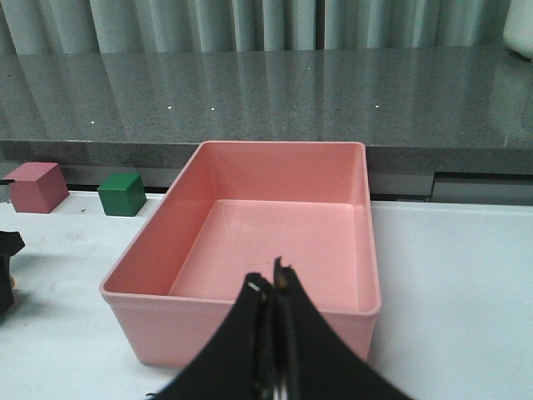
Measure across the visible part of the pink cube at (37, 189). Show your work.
True span ≈ 9.2 cm
Edge pixels: (28, 162), (45, 213)
Apparent span = √((45 − 28)² + (213 − 162)²) = 54 px
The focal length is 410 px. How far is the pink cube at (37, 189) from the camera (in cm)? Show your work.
Depth = focal length × true span ÷ apparent span = 410 × 9.2 ÷ 54 = 69.9 cm
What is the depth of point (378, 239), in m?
0.56
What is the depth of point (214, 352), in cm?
7.5
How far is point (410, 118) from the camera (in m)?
0.67
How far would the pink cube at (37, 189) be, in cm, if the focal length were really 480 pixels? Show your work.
Depth = focal length × true span ÷ apparent span = 480 × 9.2 ÷ 54 = 81.8 cm
